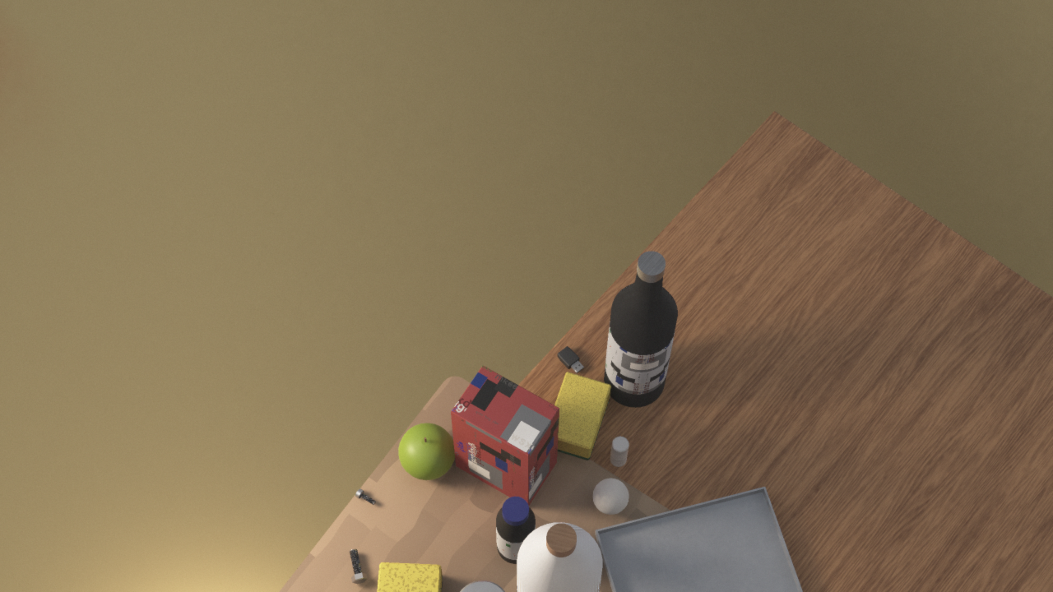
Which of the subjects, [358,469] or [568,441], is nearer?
[568,441]

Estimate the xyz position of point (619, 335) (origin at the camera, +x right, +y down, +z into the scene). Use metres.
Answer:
(0.106, 0.045, 1.852)

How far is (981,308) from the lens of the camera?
2066mm

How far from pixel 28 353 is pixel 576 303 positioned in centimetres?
92.4

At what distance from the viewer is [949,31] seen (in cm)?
303.7

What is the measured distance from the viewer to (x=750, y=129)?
9.631 feet

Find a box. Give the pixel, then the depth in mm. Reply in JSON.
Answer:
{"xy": [505, 435], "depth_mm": 1805}

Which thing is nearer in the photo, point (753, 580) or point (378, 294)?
point (753, 580)

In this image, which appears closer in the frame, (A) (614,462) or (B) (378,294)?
(A) (614,462)

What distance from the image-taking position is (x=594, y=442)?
1.968m

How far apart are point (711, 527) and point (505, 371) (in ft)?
2.750

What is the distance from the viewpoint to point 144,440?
265.2cm

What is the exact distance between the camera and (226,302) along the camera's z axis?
2.769 m

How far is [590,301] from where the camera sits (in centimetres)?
277.3

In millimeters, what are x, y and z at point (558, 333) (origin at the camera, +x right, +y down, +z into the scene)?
(55, 63, 2745)

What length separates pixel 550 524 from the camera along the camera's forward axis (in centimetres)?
167.6

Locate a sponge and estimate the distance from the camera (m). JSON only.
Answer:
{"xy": [581, 413], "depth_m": 1.955}

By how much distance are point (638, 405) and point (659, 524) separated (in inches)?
6.08

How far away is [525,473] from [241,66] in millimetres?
1410
